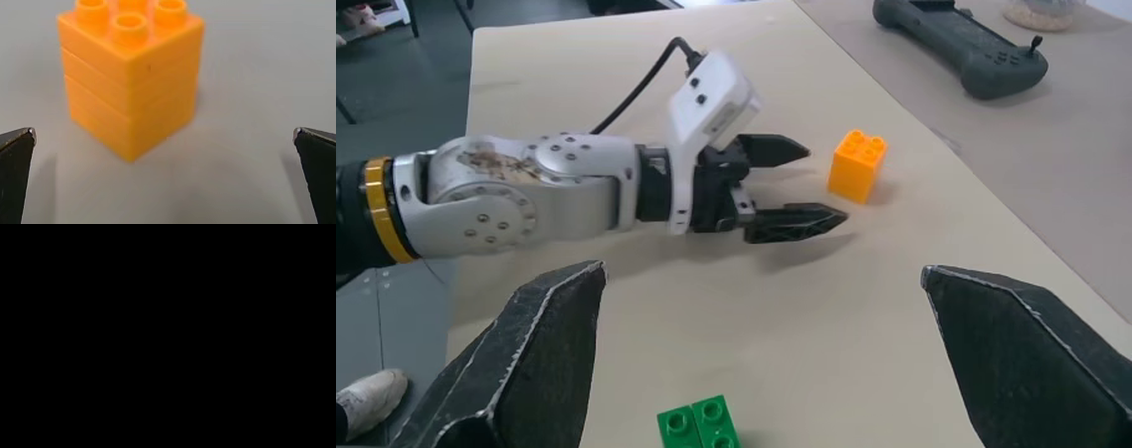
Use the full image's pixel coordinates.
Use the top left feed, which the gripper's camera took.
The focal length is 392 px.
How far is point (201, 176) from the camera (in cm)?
11.4
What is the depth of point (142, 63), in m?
0.104
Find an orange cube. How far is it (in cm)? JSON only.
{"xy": [130, 66], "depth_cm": 10.2}
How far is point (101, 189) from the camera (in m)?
0.112
